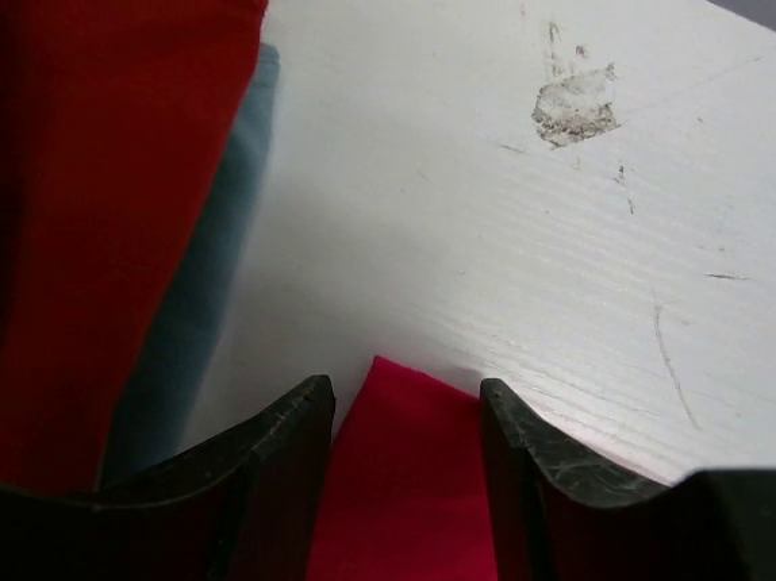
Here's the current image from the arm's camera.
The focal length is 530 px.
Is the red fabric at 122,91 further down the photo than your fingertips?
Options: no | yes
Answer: no
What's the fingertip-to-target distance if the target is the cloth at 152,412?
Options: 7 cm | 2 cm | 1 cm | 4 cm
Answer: 7 cm
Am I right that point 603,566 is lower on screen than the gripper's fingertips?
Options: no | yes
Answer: yes
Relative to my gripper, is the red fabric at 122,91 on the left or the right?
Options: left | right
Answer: left
